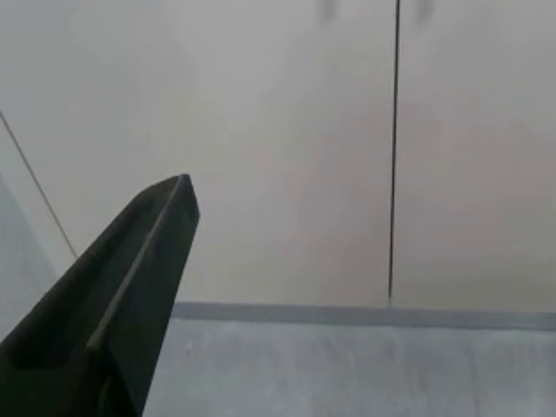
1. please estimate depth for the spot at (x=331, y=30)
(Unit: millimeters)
497 millimeters
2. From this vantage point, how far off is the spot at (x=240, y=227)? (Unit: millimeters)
687 millimeters
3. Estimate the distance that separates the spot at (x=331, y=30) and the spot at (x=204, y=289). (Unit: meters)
0.41 meters
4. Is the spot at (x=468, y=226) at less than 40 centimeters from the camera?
No
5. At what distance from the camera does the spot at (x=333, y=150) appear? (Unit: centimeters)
58 centimeters
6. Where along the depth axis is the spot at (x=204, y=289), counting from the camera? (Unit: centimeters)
77 centimeters
